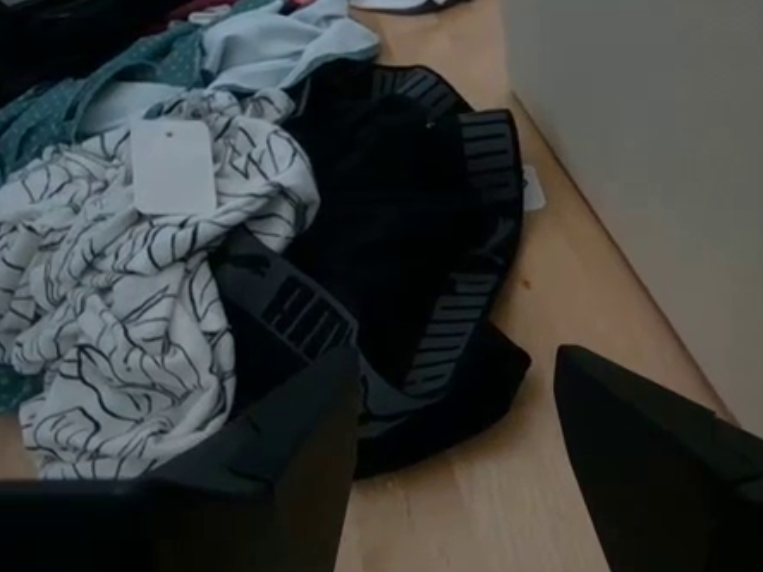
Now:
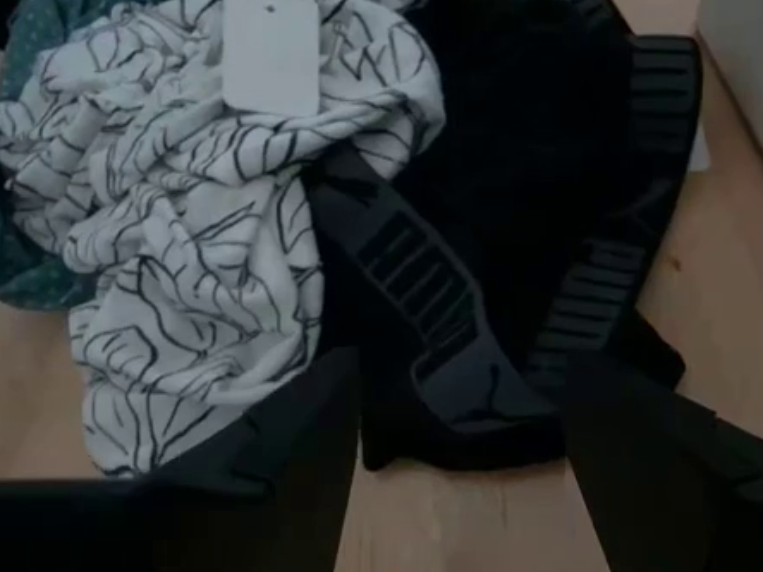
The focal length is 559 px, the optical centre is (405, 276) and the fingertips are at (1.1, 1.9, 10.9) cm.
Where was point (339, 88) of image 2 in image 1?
[232, 187]
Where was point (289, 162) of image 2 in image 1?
[195, 249]
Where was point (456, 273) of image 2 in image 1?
[341, 317]
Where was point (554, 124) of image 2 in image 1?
[404, 190]
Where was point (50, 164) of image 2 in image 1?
out of view
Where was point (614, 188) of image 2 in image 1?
[465, 232]
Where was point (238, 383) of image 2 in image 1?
[169, 436]
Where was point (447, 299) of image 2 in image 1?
[337, 338]
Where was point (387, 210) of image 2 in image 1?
[280, 276]
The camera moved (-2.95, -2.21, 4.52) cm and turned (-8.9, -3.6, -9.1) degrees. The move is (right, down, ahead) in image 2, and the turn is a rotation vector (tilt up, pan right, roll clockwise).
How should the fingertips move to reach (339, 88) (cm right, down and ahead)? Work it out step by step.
Match in image 1: (232, 187)
Lens distortion: small
With the camera's turn undone = (232, 187) rotated by (8.9, 3.6, 9.1) degrees = (287, 73)
Disparity in x = 287 − 339 = -52 px
Pixels from centre = 287 − 405 = -118 px
Depth = (focal length × move right − pixels from centre × move ahead) ÷ disparity = (559 × (-2.95) − (-118) × 4.52) ÷ (-52) = (-1649.05 − (-533.36)) ÷ (-52) = -1115.69 ÷ (-52) = 21.5 cm
Right of the camera = (x − centre x) × depth ÷ focal length = (339 − 405) × 21.5 ÷ 559 = -2.5 cm
Down from the camera = (y − centre y) × depth ÷ focal length = (88 − 276) × 21.5 ÷ 559 = -7.2 cm
From the fingertips = (right, down, depth) − fingertips = (-2.5, -7.2, 21.5) − (1.1, 1.9, 10.9) = (-3.6, -9.1, 10.6) cm
Between the fingers? no
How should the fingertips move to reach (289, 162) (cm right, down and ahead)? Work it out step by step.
Match in image 1: (195, 249)
Lens distortion: small
With the camera's turn undone = (195, 249) rotated by (8.9, 3.6, 9.1) degrees = (243, 132)
Disparity in x = 243 − 289 = -46 px
Pixels from centre = 243 − 405 = -162 px
Depth = (focal length × move right − pixels from centre × move ahead) ÷ disparity = (559 × (-2.95) − (-162) × 4.52) ÷ (-46) = (-1649.05 − (-732.24)) ÷ (-46) = -916.81 ÷ (-46) = 19.9 cm
Right of the camera = (x − centre x) × depth ÷ focal length = (289 − 405) × 19.9 ÷ 559 = -4.1 cm
Down from the camera = (y − centre y) × depth ÷ focal length = (162 − 276) × 19.9 ÷ 559 = -4.1 cm
From the fingertips = (right, down, depth) − fingertips = (-4.1, -4.1, 19.9) − (1.1, 1.9, 10.9) = (-5.2, -6.0, 9.0) cm
Between the fingers? no
